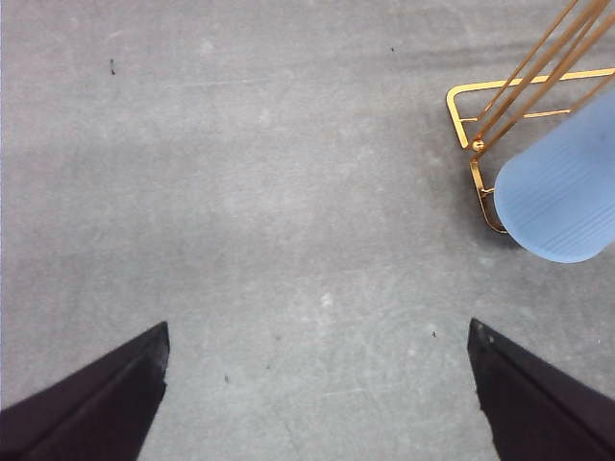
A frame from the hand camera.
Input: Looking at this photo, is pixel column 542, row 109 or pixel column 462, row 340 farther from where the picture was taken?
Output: Pixel column 542, row 109 is the more distant one.
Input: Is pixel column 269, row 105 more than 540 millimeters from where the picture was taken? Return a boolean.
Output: false
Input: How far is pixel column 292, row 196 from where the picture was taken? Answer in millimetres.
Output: Approximately 339 millimeters.
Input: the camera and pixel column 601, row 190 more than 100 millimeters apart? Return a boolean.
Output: true
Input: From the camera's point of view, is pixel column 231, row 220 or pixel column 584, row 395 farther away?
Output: That would be pixel column 231, row 220.
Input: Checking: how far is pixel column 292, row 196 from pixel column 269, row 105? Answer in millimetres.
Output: Looks like 84 millimeters.
